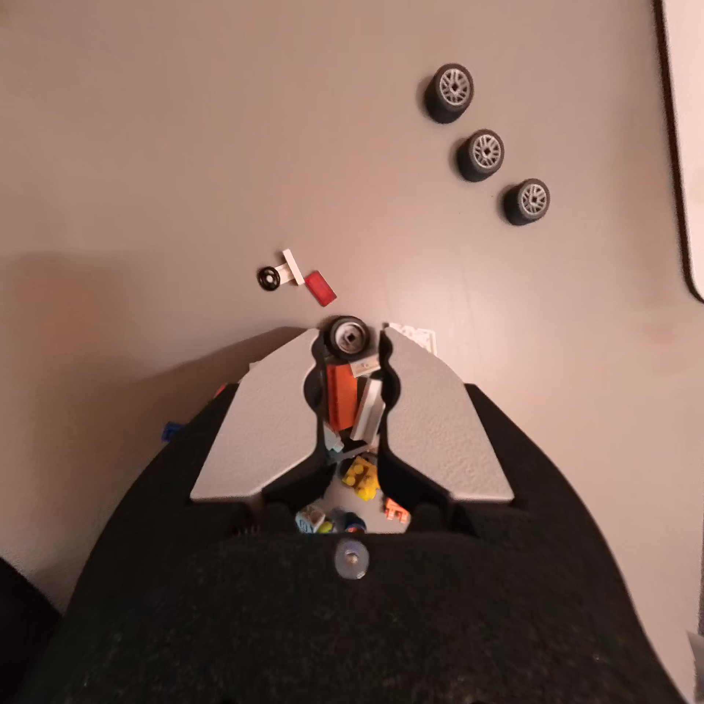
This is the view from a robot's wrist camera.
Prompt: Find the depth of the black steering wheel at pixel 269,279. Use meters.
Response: Approximately 0.136 m

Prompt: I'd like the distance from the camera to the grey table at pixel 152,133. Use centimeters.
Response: Approximately 12.4 cm

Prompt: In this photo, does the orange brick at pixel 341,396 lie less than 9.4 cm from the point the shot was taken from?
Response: Nope

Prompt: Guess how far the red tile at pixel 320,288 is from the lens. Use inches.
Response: Approximately 5.6 in

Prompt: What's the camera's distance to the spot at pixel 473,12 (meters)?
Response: Approximately 0.141 m

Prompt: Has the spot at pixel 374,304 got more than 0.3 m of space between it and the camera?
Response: Nope

